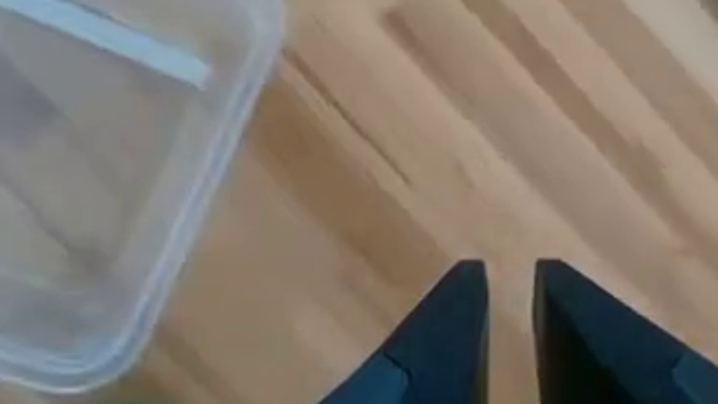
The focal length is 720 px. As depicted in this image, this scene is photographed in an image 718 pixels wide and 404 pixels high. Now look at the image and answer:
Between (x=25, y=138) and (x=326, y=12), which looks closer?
(x=25, y=138)

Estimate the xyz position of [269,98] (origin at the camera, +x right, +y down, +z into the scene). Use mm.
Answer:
(-42, -50, 349)

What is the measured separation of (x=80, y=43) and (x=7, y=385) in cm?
14.8

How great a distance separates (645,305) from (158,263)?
254mm

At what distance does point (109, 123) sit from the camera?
33.2 centimetres

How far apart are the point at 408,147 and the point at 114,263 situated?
0.146 metres

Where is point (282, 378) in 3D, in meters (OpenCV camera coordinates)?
(-0.034, 0.081, 0.340)

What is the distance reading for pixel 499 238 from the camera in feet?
1.210

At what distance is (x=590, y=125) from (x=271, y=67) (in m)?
0.175

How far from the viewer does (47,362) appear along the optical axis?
321 mm

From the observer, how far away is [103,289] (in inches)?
12.89

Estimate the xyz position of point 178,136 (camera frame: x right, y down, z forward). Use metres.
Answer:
(-0.081, -0.030, 0.338)

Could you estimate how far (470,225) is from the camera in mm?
366

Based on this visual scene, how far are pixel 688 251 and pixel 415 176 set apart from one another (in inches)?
6.58

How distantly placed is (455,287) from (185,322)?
0.260 m

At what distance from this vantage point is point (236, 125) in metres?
0.345

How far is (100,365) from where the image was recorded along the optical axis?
1.066ft

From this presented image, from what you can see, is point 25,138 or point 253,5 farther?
point 253,5

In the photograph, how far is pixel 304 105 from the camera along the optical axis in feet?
1.156

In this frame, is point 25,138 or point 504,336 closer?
point 25,138

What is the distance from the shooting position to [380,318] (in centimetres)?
35.2

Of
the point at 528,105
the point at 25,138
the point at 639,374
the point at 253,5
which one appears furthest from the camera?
the point at 528,105

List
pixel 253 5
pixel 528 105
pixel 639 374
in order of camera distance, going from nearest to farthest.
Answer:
pixel 639 374 → pixel 253 5 → pixel 528 105
